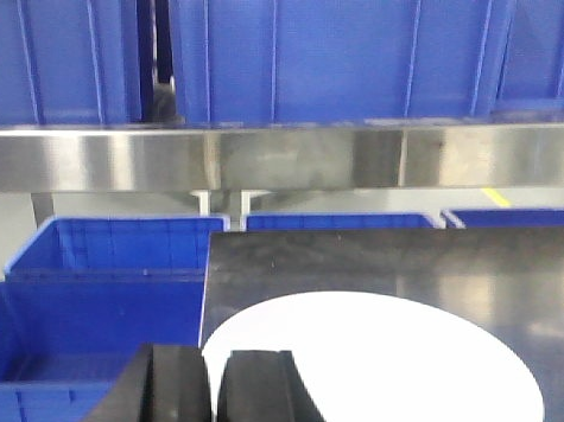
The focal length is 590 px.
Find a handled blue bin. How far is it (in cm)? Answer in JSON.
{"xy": [257, 62], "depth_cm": 57.1}
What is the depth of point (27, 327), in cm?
112.5
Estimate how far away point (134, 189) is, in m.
0.567
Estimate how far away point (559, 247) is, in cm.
53.1
